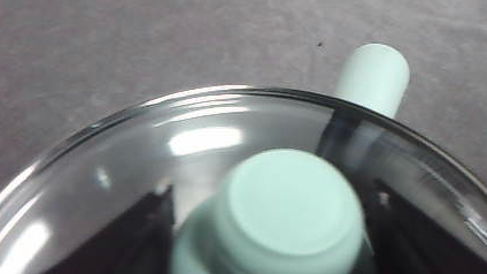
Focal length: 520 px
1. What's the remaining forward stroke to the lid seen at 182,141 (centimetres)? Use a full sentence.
The approach depth from the fingertips to the lid seen at 182,141 is about 4.1 cm.
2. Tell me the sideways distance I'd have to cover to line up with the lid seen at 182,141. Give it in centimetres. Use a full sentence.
The horizontal offset in the image from the tool tip to the lid seen at 182,141 is 2.9 cm to the left.
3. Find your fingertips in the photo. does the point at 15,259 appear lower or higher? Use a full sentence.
In the photo, the point at 15,259 appears lower than the fingertips.
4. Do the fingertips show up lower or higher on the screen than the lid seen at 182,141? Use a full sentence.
The fingertips are lower in the 2D image.
